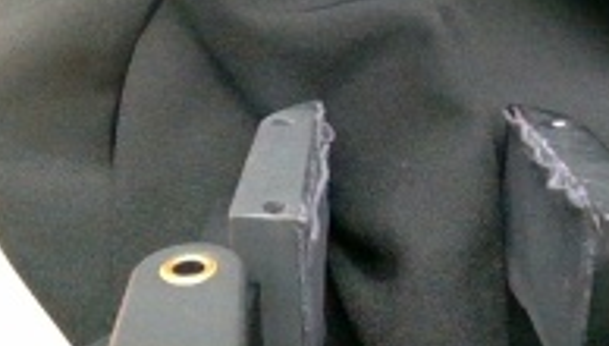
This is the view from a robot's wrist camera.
Please determine how far apart point 541,215 and point 262,290 are. Report lengths in millimetres. Tell me briefly.

Looks like 40 millimeters.

Point 111,187 and point 302,250: distance, in millimetres? Tell me briefly.

Around 54 millimeters, point to point.

How far away does point 202,108 sit from the point where this was shot, in millimetres? Answer in a sentence.

I'd say 124 millimeters.

Distance of point 371,328 from the lens, in millimetres? Answer in a sentence.

Point 371,328 sits about 105 millimeters away.

Tell which is farther away: point 262,290 or point 111,187. Answer in a sentence.

Point 111,187 is deeper.

is point 23,171 more distant from the lens than point 541,215

Yes.

distance camera point 302,250
Report lengths in millimetres. Answer in a sentence.

Its depth is about 79 millimeters.

Estimate the distance that separates point 23,171 and point 202,108. Report lengths in millimetres. Tell me briefly.

Around 33 millimeters, point to point.

